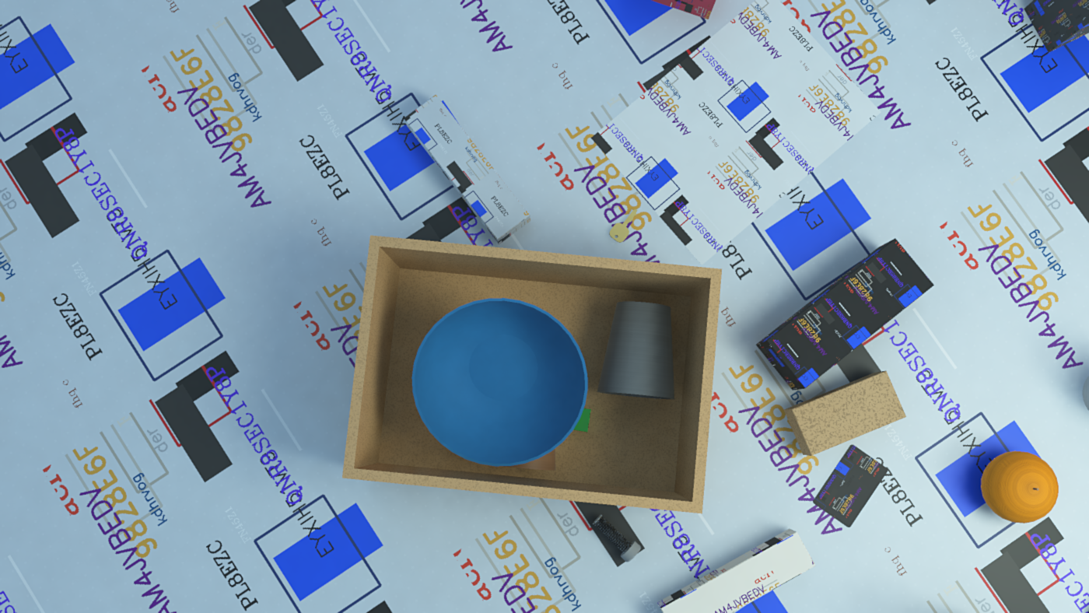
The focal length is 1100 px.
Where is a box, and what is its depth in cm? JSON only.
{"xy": [467, 169], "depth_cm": 132.6}
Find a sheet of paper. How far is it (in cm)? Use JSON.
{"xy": [735, 127], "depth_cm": 136.8}
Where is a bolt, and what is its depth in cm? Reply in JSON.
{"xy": [618, 539], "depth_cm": 129.7}
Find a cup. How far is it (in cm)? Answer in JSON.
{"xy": [639, 352], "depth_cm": 125.1}
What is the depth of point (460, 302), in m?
1.343
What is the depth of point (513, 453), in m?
1.227
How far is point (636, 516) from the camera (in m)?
1.318
